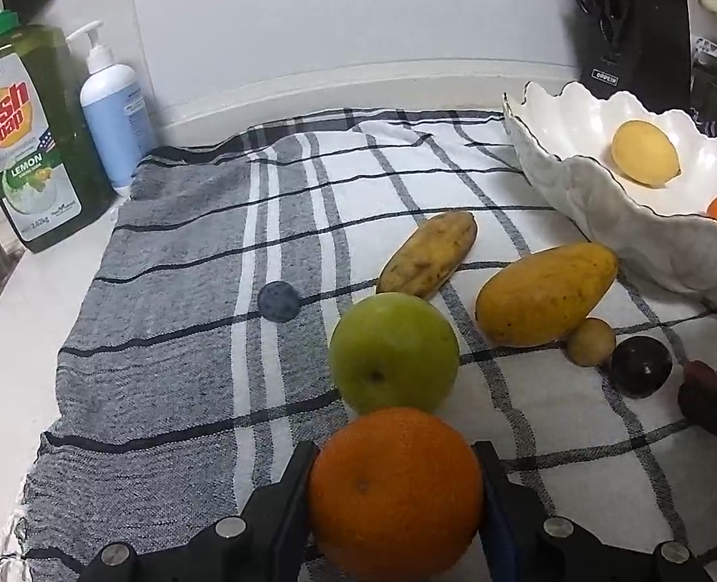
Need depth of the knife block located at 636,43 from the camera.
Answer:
Approx. 31.5 cm
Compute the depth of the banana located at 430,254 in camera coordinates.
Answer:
Approx. 19.5 cm
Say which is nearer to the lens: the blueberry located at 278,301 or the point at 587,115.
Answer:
The blueberry located at 278,301
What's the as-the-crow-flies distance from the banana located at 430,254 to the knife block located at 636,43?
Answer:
Approx. 40.3 cm
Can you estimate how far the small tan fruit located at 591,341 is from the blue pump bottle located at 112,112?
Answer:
Approx. 40.8 cm
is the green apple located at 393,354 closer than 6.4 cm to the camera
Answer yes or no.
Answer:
No
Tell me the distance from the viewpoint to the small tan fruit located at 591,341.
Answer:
Approx. 15.5 cm
